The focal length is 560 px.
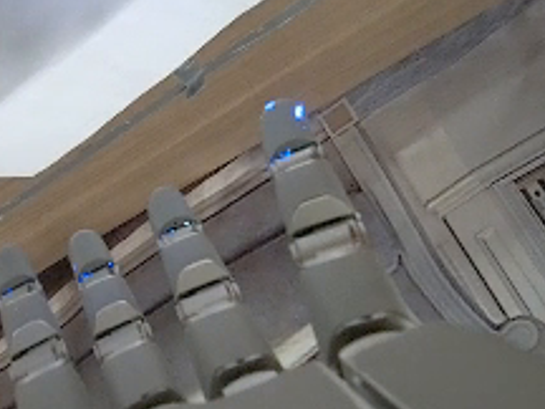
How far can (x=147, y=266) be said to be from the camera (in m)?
0.60

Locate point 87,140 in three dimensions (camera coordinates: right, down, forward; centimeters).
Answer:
(-10.6, -3.6, 31.8)

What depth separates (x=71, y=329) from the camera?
62.5cm

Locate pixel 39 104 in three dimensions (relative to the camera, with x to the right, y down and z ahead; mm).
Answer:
(-104, -44, 243)

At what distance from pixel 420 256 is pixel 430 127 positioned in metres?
0.10

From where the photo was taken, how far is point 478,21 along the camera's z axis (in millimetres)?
578

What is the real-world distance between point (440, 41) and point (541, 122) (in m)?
0.10

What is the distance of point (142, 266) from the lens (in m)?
0.60

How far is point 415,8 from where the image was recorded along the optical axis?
448mm

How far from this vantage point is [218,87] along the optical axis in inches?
14.29

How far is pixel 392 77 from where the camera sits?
1.927 feet

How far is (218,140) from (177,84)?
0.17 m

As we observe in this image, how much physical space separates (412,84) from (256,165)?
0.480ft

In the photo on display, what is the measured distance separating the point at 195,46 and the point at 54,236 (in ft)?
0.91

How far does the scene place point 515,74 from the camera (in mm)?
575

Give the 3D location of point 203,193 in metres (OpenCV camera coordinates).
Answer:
(-0.074, -0.011, 0.601)

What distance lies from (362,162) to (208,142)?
168 mm

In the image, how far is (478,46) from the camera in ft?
1.90
